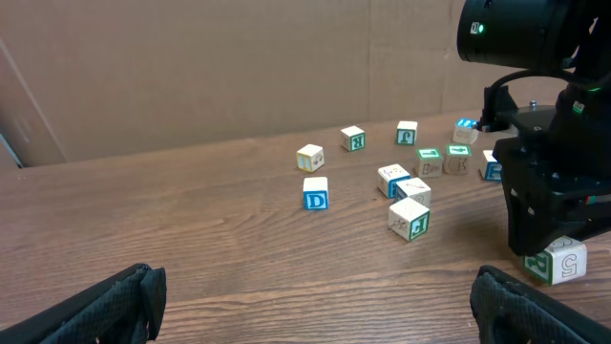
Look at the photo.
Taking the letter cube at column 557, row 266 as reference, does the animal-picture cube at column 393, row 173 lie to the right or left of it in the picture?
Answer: left
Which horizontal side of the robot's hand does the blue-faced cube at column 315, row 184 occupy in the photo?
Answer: right
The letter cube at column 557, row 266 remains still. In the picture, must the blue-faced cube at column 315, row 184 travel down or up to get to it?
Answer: down
